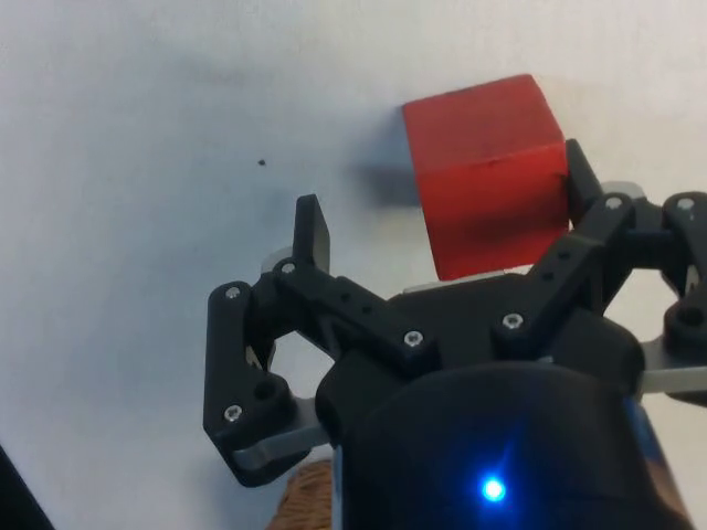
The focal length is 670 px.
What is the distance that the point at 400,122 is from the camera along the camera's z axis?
259 millimetres

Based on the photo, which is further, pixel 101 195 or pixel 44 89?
pixel 101 195

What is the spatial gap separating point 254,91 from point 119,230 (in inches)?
3.51

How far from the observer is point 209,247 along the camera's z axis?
296 millimetres

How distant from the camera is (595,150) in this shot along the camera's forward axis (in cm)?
27.1

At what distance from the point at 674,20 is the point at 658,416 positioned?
0.237 metres

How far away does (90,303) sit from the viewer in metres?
0.315

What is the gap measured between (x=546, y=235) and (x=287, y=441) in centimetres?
12.1

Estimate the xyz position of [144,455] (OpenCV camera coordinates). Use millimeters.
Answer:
(-124, 105, 396)

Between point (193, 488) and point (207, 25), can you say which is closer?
point (207, 25)

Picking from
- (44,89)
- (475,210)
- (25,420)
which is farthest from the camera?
(25,420)

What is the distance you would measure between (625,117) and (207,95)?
16.0 cm

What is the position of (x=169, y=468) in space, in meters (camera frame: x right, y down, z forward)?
(-0.112, 0.115, 0.406)

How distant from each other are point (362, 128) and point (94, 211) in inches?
4.63

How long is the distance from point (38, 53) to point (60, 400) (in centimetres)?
19.5

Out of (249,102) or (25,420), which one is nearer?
(249,102)

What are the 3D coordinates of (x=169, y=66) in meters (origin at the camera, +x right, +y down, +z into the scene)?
(-0.066, -0.075, 0.242)

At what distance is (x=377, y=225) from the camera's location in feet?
0.957

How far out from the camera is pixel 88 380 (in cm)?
35.1

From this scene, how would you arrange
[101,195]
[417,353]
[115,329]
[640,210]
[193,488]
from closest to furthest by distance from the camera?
[417,353] → [640,210] → [101,195] → [115,329] → [193,488]

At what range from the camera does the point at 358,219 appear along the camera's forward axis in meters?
0.288

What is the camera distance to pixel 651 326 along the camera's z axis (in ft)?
1.115

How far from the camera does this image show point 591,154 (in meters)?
0.272
